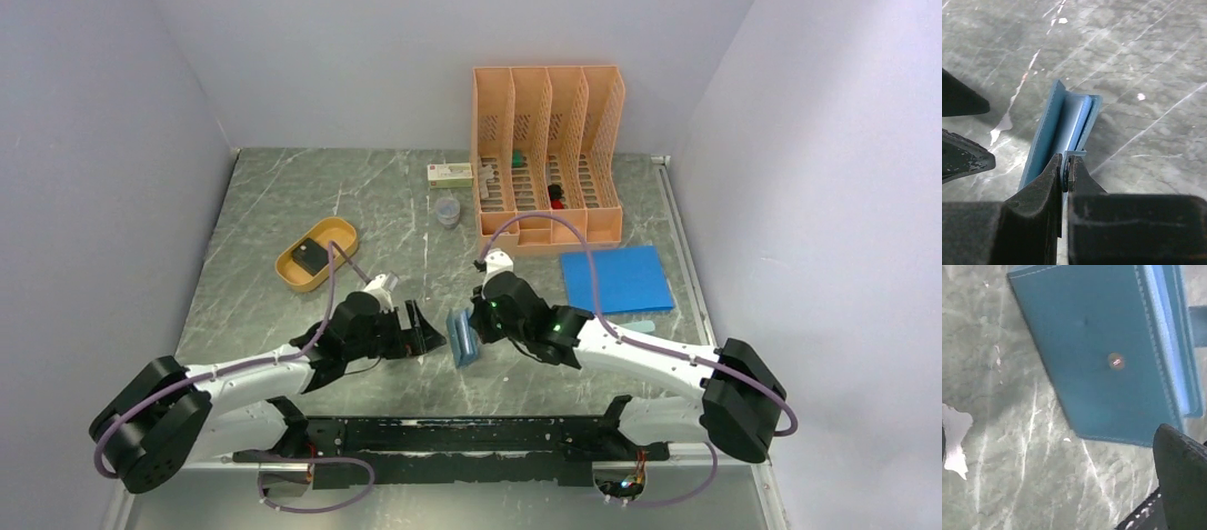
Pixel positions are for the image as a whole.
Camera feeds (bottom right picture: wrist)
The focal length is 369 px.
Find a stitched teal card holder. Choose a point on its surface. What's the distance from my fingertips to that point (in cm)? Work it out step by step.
Where the fingertips would meet: pixel (1046, 427), depth ≈ 14.9 cm
Stitched teal card holder: pixel (1111, 339), depth ≈ 17.1 cm
Ahead = object depth − fingertip depth = 17.1 − 14.9 = 2.2 cm
Right of the fingertips ≈ 2.9 cm
Down from the fingertips ≈ -3.8 cm
Total distance = √(ahead² + right² + down²) = √(2.2² + 2.9² + (-3.8)²) = 5.3 cm
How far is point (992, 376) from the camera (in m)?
0.19
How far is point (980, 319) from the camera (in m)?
0.18
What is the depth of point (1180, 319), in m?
0.17
